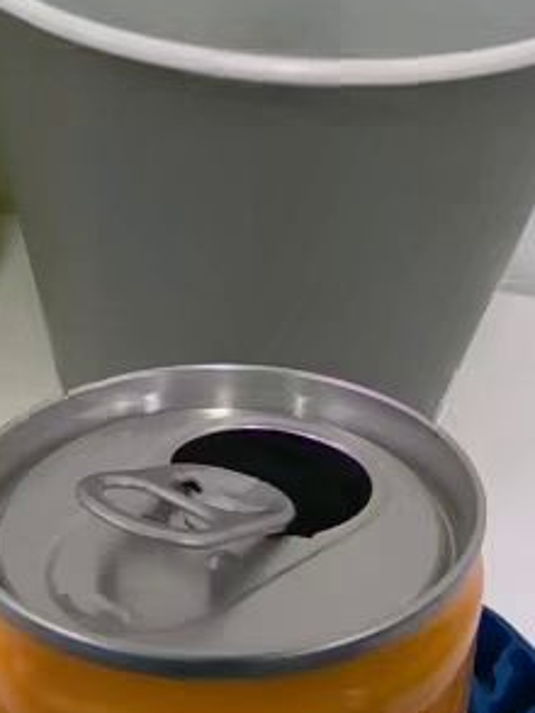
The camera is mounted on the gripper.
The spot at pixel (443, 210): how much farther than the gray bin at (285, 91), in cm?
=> Roughly 4.5 cm
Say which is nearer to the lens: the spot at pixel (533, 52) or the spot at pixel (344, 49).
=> The spot at pixel (533, 52)
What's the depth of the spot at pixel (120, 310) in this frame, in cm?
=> Roughly 28.0 cm
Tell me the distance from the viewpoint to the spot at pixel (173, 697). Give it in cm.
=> Roughly 8.2 cm
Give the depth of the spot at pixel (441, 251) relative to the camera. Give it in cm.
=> Roughly 25.8 cm
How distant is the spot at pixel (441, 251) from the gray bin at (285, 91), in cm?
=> Roughly 7.9 cm
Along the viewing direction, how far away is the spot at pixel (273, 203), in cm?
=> Roughly 22.8 cm
